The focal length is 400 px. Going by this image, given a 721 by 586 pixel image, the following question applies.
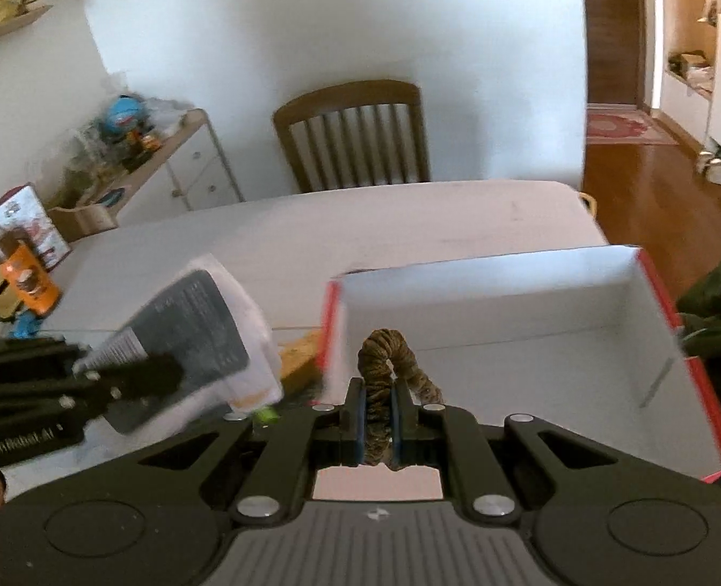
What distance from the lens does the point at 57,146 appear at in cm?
87.6

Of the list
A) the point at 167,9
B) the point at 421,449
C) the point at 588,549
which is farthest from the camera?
the point at 167,9

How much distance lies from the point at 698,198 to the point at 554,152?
3.852ft

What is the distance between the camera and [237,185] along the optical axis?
1448mm

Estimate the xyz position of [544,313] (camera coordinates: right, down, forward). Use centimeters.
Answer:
(17.4, 1.9, 34.8)

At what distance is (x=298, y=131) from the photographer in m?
1.176

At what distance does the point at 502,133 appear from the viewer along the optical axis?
1.179 meters

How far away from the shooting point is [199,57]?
107.2 centimetres

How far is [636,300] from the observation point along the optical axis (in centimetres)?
29.2

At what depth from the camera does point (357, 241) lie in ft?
1.784

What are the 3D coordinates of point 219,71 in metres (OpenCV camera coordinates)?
(-0.476, -0.728, 1.109)

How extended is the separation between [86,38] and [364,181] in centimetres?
118.1

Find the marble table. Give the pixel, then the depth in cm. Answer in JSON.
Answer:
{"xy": [381, 223], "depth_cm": 56.0}

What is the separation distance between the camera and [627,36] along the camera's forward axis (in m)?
1.892

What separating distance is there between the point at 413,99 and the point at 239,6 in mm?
625

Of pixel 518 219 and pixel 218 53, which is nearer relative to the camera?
pixel 518 219

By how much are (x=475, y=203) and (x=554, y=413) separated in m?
0.334

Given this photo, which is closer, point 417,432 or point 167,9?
point 417,432
